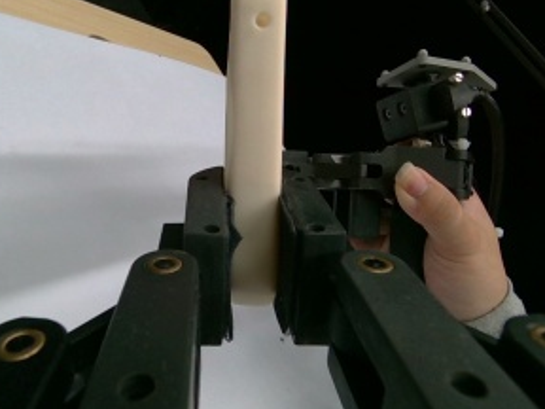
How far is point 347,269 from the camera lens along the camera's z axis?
0.077 meters

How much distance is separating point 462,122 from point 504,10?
0.646 metres

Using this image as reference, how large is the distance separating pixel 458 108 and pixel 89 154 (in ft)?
0.845

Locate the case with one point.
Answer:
(256, 120)

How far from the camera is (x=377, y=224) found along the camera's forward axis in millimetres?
261

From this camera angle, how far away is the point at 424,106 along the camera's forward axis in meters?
0.264

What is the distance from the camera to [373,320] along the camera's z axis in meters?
0.065

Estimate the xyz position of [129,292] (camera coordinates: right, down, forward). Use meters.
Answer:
(-0.024, 0.015, 0.067)

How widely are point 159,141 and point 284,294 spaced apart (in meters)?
0.327

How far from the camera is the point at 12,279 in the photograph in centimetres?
21.1

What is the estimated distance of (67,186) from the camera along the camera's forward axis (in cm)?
27.4

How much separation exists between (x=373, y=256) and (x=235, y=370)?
0.840 ft

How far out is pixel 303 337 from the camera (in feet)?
0.295

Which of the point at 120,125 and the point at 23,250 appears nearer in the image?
the point at 23,250

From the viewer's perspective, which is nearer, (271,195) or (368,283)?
(368,283)

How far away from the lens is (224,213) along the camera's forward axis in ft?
0.303

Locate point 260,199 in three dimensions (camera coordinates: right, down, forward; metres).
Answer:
(-0.003, -0.001, 0.101)

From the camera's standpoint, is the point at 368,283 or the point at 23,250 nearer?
the point at 368,283
